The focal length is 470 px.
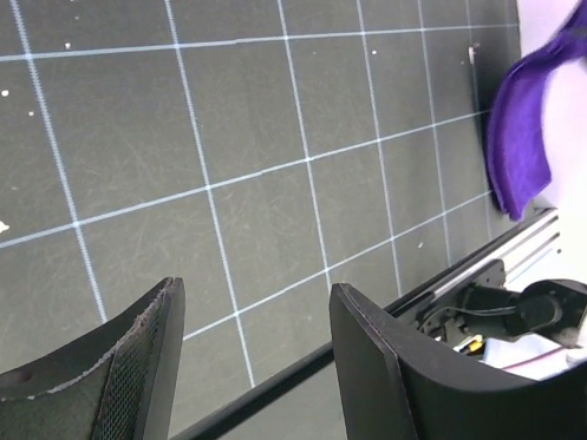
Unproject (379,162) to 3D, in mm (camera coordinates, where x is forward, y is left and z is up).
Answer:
(500, -91, 61)

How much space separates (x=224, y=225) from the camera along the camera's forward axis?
1.234 ft

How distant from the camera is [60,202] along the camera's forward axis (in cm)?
29.3

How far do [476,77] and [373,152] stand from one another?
232 millimetres

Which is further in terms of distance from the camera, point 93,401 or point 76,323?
point 76,323

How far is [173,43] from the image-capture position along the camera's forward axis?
34.1 cm

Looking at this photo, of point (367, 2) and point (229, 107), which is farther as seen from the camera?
point (367, 2)

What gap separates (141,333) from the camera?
0.313 ft

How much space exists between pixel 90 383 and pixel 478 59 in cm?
66.2

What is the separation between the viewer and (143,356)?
0.10 m

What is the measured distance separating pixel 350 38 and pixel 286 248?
0.22 metres

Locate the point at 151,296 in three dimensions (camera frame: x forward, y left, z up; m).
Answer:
(0.122, 0.038, -0.021)

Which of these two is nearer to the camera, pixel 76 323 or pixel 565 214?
pixel 76 323

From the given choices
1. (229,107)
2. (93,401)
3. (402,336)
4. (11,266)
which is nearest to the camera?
(93,401)

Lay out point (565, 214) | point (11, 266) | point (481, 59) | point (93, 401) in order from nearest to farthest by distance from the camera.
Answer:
1. point (93, 401)
2. point (11, 266)
3. point (481, 59)
4. point (565, 214)

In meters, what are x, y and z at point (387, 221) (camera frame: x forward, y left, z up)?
(0.513, -0.102, -0.001)

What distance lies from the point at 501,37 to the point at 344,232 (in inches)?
15.95

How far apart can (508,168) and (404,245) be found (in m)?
0.22

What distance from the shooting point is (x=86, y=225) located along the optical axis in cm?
30.4

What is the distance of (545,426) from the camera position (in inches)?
1.74

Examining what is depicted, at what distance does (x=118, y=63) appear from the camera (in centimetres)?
31.5

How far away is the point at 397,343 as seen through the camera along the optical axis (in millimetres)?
90

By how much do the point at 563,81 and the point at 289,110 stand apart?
547mm
